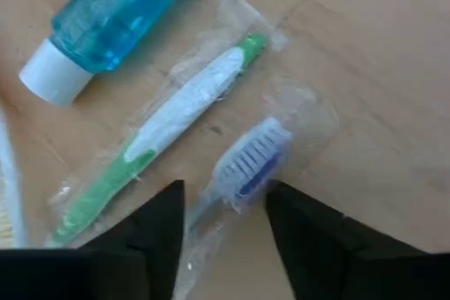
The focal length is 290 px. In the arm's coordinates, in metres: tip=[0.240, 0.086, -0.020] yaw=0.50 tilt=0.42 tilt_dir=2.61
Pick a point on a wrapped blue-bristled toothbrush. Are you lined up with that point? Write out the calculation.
Wrapped blue-bristled toothbrush: pixel (250, 161)
Spot straight below the gripper: (226, 190)
Error right in the picture: about 0.010 m
Error up in the picture: about 0.013 m
Picture right, in the arm's axes = (cos(yaw), sin(yaw)) = (cos(0.50), sin(0.50)) = (0.878, 0.479)
Picture up, in the arm's axes = (-sin(yaw), cos(yaw)) = (-0.479, 0.878)
Move = error right * picture right + error up * picture up = 0.010 * (0.878, 0.479) + 0.013 * (-0.479, 0.878) = (0.003, 0.016) m
New position = tip + move = (0.240, 0.086) + (0.003, 0.016) = (0.243, 0.102) m
Distance to move = sqrt(0.003^2 + 0.016^2) = 0.016 m
Lined up (within 0.02 m)? 0.016 < 0.02, so yes
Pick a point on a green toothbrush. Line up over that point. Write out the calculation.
Green toothbrush: pixel (170, 122)
Spot straight below the gripper: (226, 190)
Error right in the picture: about -0.016 m
Error up in the picture: about 0.025 m
Picture right, in the arm's axes = (cos(yaw), sin(yaw)) = (cos(0.50), sin(0.50)) = (0.878, 0.479)
Picture up, in the arm's axes = (-sin(yaw), cos(yaw)) = (-0.479, 0.878)
Move = error right * picture right + error up * picture up = -0.016 * (0.878, 0.479) + 0.025 * (-0.479, 0.878) = (-0.026, 0.014) m
New position = tip + move = (0.240, 0.086) + (-0.026, 0.014) = (0.214, 0.100) m
Distance to move = sqrt((-0.026)^2 + 0.014^2) = 0.030 m
Lined up to begin with (within 0.02 m)? 0.030 >= 0.02, so no
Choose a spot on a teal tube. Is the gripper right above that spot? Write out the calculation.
Teal tube: pixel (109, 25)
Spot straight below the gripper: (226, 190)
Error right in the picture: about -0.035 m
Error up in the picture: about 0.057 m
Picture right, in the arm's axes = (cos(yaw), sin(yaw)) = (cos(0.50), sin(0.50)) = (0.878, 0.479)
Picture up, in the arm's axes = (-sin(yaw), cos(yaw)) = (-0.479, 0.878)
Move = error right * picture right + error up * picture up = -0.035 * (0.878, 0.479) + 0.057 * (-0.479, 0.878) = (-0.058, 0.033) m
New position = tip + move = (0.240, 0.086) + (-0.058, 0.033) = (0.182, 0.119) m
Distance to move = sqrt((-0.058)^2 + 0.033^2) = 0.067 m
Lined up (within 0.02 m)? 0.067 >= 0.02, so no
